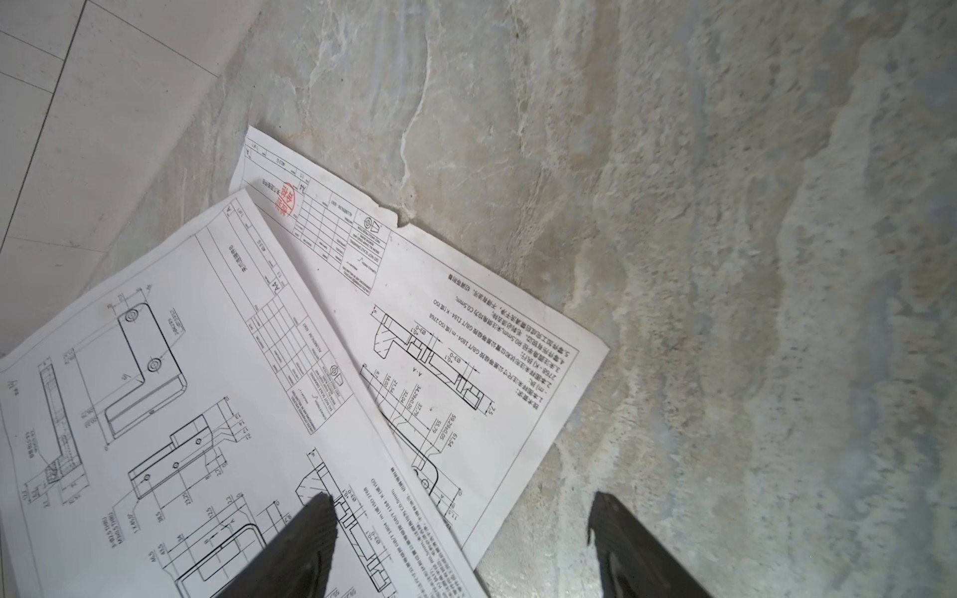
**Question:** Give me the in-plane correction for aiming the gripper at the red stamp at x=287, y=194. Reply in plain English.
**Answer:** The end effector points straight at the red stamp at x=287, y=194 after shifting 5 inches left and 2 inches up.

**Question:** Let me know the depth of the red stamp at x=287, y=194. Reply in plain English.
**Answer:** In this image, the depth of the red stamp at x=287, y=194 is roughly 9 inches.

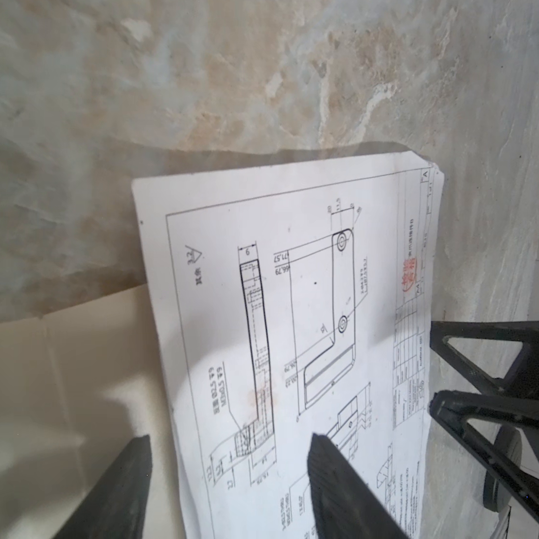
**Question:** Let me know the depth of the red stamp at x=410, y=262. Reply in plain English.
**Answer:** In this image, the depth of the red stamp at x=410, y=262 is roughly 8 inches.

